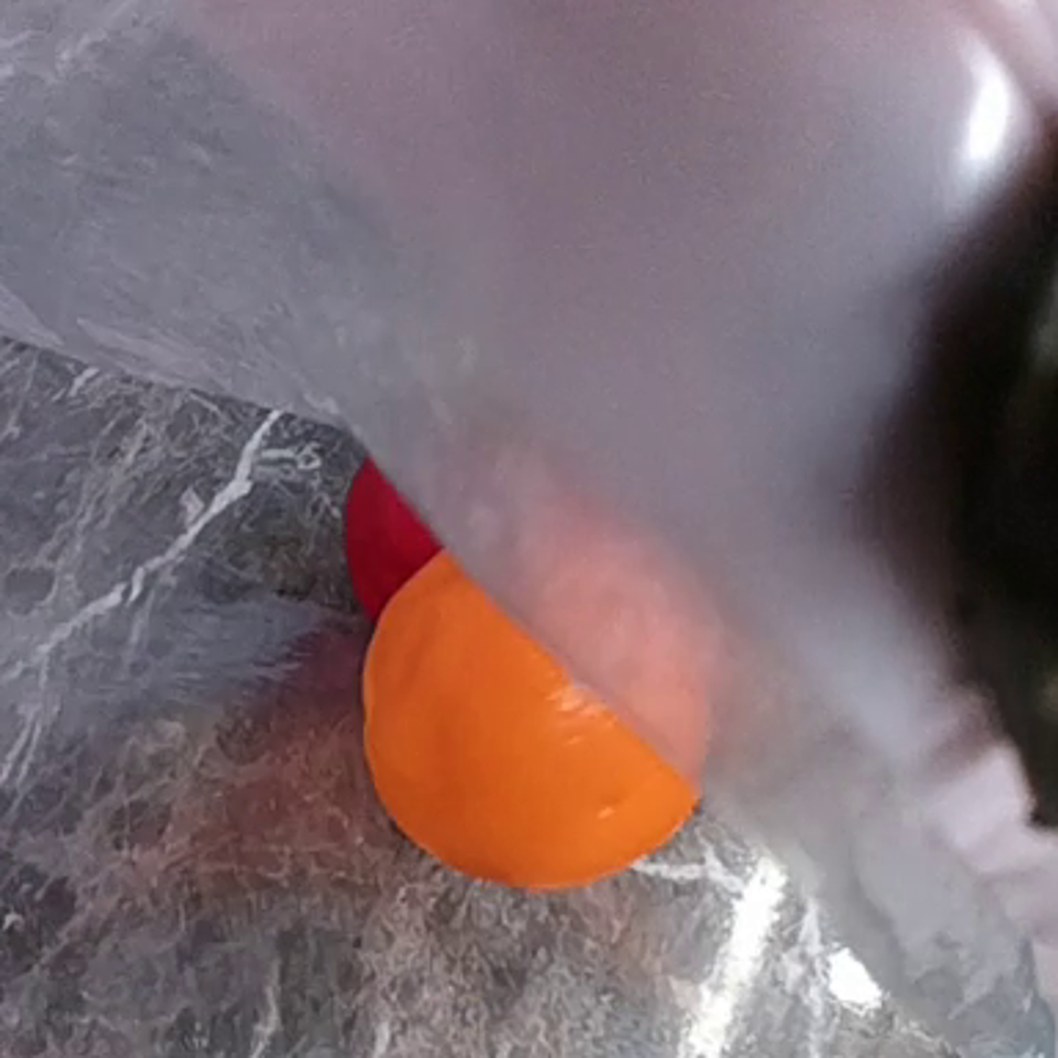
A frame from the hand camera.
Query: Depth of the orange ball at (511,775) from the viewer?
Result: Approx. 0.170 m.
